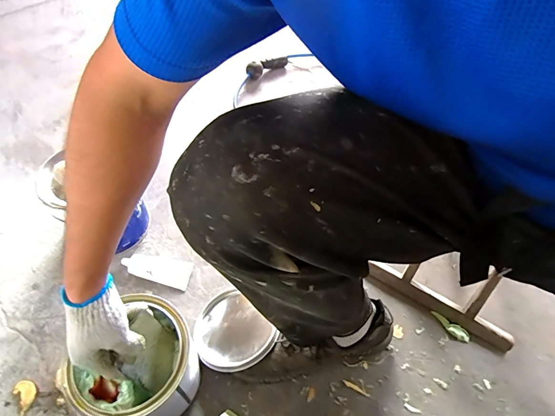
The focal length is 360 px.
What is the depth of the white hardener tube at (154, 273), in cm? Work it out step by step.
Opposite edges: (122, 259), (189, 280)
Real span ≈ 13.2 cm
Span in the image = √((189 - 122)² + (280 - 259)²) = 70 px
Depth = focal length · real span / span in the image = 360 · 13.2 / 70 = 67.9 cm
